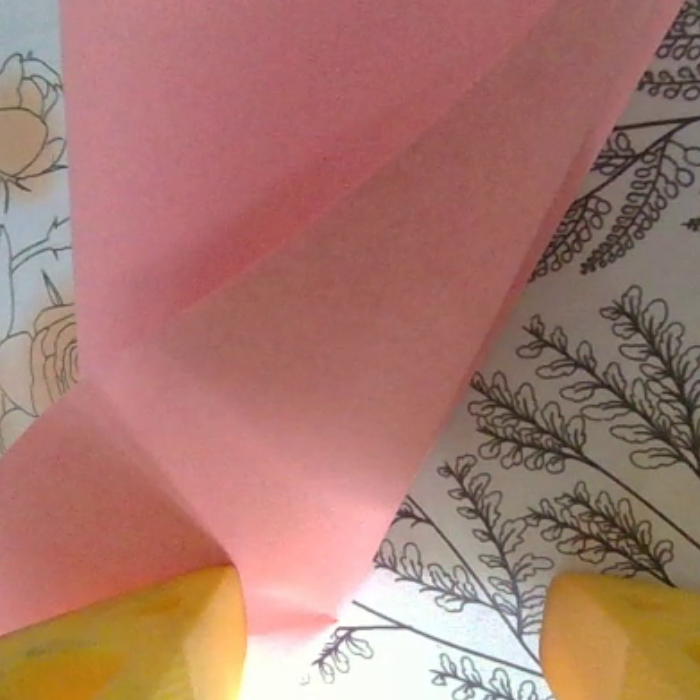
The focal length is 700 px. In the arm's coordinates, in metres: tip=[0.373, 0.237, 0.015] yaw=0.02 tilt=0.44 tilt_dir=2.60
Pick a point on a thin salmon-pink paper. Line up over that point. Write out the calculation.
Thin salmon-pink paper: pixel (341, 117)
Going straight down, the gripper lands at: (418, 583)
Error right in the picture ≈ -0.008 m
Error up in the picture ≈ 0.062 m
Picture right, in the arm's axes = (cos(yaw), sin(yaw)) = (cos(0.02), sin(0.02)) = (1.000, 0.020)
Picture up, in the arm's axes = (-sin(yaw), cos(yaw)) = (-0.020, 1.000)
Move = error right * picture right + error up * picture up = -0.008 * (1.000, 0.020) + 0.062 * (-0.020, 1.000) = (-0.009, 0.062) m
New position = tip + move = (0.373, 0.237) + (-0.009, 0.062) = (0.364, 0.299) m
Length of the move = sqrt((-0.009)^2 + 0.062^2) = 0.063 m
Already lined up (within 0.02 m)? 0.063 >= 0.02, so no
